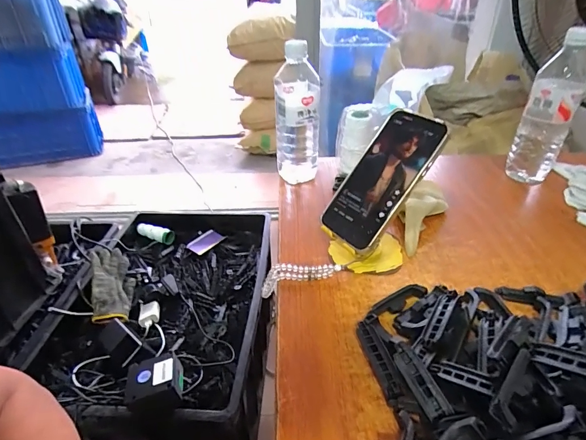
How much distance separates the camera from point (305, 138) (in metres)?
0.56

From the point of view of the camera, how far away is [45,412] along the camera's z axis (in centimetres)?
25.6

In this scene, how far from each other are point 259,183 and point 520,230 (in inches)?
53.79

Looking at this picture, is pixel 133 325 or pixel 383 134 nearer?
pixel 383 134

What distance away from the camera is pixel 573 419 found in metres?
0.23

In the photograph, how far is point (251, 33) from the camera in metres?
1.66

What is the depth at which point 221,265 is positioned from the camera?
0.95m

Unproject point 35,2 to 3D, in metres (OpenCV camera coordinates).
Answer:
(-1.389, -1.172, 1.934)

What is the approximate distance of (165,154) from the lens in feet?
7.06

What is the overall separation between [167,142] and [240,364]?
198.8 cm

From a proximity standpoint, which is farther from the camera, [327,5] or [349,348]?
[327,5]

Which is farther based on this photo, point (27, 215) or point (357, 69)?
point (357, 69)

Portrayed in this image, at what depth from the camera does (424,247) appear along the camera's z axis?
1.527 ft

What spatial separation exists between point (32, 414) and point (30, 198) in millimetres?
713

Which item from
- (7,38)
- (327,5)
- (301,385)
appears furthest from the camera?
(7,38)

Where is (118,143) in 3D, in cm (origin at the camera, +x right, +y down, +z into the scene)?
(-114.7, -50.5, 236.1)

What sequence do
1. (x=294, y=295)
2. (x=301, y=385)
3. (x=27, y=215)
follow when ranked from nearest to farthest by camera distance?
(x=301, y=385) → (x=294, y=295) → (x=27, y=215)

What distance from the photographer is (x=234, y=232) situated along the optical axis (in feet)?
3.48

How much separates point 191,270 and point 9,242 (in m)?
0.38

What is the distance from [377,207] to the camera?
40.3cm

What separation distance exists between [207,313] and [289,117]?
49.4cm

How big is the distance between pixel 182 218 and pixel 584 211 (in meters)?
0.92

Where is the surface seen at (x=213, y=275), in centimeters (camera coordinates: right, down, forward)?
(-20.5, 14.3, 92.6)
